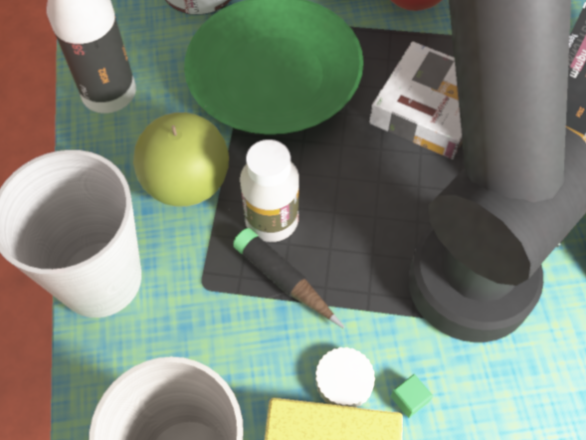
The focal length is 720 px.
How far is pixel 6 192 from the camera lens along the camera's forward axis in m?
0.46

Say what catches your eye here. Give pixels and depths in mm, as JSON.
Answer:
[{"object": "cup", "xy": [71, 229], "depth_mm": 536}, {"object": "cap", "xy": [344, 377], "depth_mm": 502}, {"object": "plate", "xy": [274, 65], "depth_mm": 645}]

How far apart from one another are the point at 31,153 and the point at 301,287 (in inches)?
51.59

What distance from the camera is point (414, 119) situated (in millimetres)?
587

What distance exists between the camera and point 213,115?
596mm

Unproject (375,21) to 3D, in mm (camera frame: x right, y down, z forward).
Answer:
(77, -186, 676)

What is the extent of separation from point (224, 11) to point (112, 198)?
9.40 inches

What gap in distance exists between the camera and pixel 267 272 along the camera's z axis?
1.769ft

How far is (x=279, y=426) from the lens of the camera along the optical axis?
0.47 metres

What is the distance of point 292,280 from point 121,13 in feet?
1.08

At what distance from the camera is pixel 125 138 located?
0.61m

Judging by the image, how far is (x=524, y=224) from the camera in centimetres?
39.3

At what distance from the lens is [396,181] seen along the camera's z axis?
0.59 m

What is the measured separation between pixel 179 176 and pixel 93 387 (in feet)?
0.54

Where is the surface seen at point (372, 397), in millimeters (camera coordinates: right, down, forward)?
(55, 123, 510)
